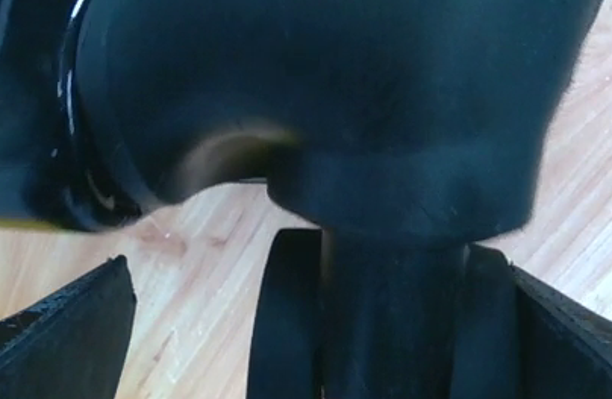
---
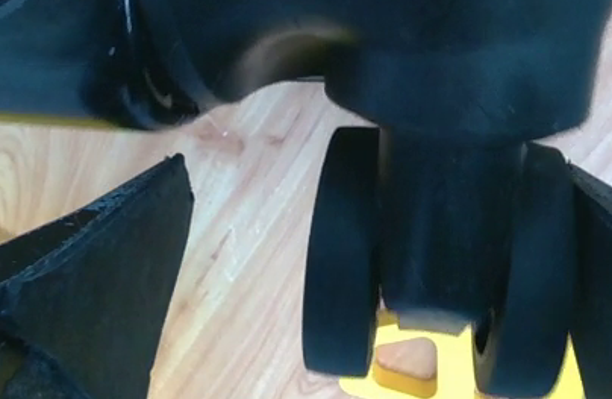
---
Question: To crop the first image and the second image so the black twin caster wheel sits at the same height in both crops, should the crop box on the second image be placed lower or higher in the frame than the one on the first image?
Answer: higher

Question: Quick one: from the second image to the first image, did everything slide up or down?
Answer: down

